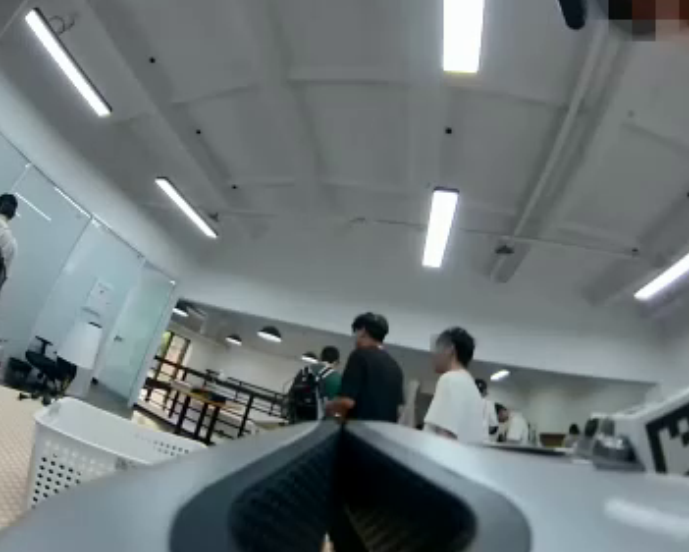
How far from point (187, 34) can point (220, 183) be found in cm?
210.6

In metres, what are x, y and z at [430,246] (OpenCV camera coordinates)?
(0.827, -0.281, 2.779)

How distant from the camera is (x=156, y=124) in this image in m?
3.040

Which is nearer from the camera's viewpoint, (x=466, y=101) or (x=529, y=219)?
(x=466, y=101)

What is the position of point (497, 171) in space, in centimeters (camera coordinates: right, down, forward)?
(155.4, -104.9, 274.2)

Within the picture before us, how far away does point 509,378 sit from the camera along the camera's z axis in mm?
4964

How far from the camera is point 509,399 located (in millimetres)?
4822

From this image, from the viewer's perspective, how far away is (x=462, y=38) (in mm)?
1154

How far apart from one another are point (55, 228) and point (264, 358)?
347.8 centimetres

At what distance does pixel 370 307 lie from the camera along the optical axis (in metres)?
4.173

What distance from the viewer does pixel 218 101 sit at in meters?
2.760

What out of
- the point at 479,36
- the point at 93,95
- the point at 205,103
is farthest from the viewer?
the point at 205,103

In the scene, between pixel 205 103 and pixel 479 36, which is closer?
pixel 479 36

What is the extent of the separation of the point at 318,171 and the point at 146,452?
3.430 m

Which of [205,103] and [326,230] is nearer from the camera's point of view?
[205,103]

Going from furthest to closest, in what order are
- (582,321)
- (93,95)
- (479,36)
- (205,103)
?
(582,321), (205,103), (93,95), (479,36)

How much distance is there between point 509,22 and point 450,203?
139.9cm

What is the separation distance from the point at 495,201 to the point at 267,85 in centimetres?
265.7

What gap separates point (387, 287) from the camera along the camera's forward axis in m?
4.249

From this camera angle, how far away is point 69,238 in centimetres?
272.8

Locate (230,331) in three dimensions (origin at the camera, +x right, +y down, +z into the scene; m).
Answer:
(-1.975, 0.964, 4.897)

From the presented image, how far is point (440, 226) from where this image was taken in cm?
246.6

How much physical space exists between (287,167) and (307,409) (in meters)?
2.828
